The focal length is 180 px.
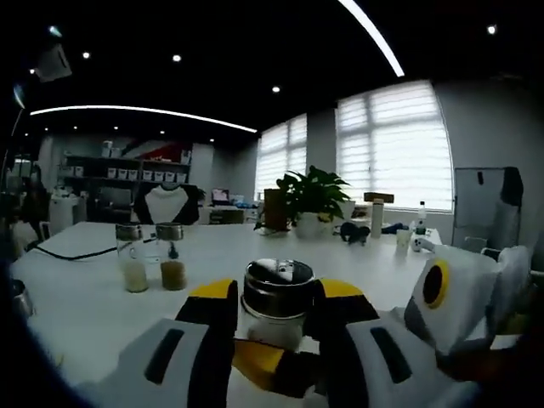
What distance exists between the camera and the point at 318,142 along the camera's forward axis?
2.905 m

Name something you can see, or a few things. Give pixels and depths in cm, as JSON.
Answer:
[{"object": "bottle", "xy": [277, 303], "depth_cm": 8.6}, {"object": "plant", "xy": [316, 201], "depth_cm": 87.2}]

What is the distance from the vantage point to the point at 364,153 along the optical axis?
2251mm

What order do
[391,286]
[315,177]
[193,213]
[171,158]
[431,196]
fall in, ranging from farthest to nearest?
[171,158]
[431,196]
[193,213]
[315,177]
[391,286]

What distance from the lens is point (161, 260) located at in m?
0.259

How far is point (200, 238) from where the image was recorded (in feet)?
2.319

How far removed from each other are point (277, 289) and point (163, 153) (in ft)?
18.028

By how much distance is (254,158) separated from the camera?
4603 millimetres

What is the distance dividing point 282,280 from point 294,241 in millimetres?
696

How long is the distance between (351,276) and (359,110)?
267.9 cm

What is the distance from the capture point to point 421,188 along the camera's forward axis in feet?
5.278

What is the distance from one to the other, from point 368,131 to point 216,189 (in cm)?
280.0

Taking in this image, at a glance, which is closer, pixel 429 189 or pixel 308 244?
pixel 308 244

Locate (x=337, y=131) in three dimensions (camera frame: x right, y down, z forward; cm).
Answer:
(95.1, -114.1, 261.2)

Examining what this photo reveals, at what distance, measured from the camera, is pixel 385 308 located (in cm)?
22.8

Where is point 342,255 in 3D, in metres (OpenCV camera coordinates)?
(0.225, 0.187, 0.579)

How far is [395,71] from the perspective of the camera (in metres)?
1.357

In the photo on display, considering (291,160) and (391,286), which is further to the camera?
(291,160)
